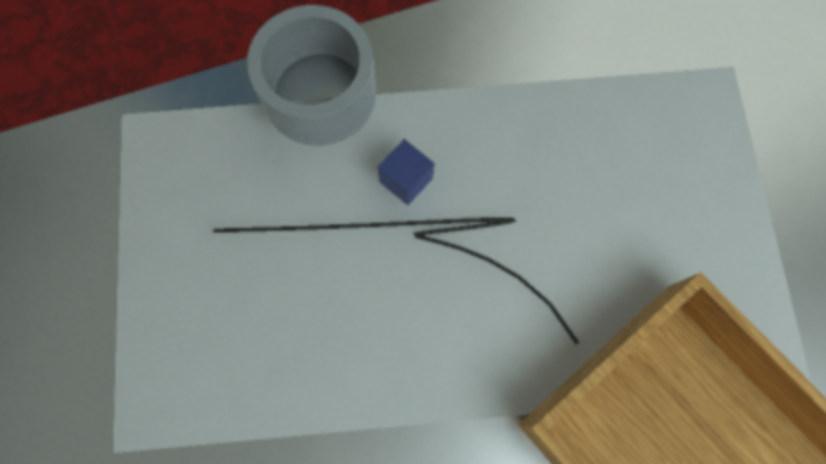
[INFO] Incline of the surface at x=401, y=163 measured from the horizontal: 0°
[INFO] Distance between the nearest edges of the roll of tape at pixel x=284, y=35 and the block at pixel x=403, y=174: 4 cm
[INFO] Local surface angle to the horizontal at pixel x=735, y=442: 0°
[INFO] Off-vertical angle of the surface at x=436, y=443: 90°
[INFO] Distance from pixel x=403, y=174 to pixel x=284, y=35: 15 cm
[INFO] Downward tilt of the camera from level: 73°
